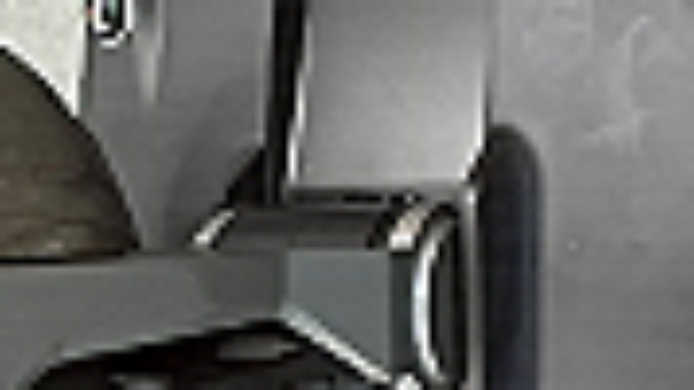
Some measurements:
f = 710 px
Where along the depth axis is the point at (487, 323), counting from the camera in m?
0.431 m
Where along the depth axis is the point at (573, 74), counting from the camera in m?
0.438 m
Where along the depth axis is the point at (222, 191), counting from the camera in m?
0.597 m
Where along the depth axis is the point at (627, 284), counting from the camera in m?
0.399 m
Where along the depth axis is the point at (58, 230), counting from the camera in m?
0.351 m
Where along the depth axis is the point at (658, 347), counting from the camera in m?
0.384 m
